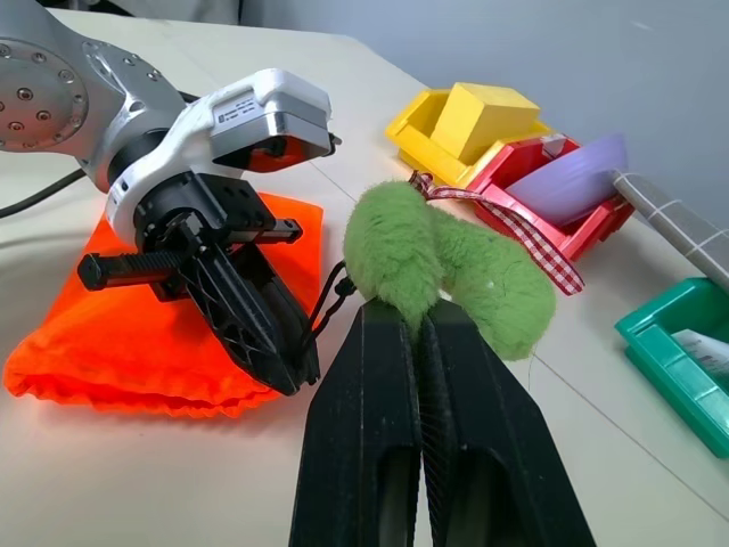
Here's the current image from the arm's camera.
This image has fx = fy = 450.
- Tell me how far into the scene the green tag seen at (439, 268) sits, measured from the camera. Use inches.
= 4
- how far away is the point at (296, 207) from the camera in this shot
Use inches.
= 14
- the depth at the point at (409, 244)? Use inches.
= 4
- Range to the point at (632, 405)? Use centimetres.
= 32
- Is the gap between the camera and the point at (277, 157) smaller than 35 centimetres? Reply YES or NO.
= YES
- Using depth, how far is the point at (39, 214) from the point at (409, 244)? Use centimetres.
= 30
